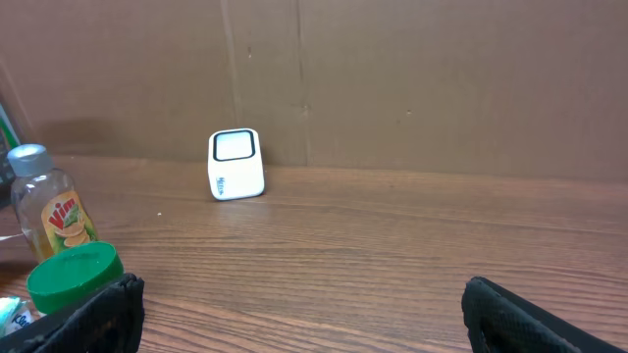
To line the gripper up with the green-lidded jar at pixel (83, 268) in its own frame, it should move 20cm left and 11cm down.
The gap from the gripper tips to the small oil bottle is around 36cm.
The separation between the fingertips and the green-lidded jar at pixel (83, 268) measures 27cm.
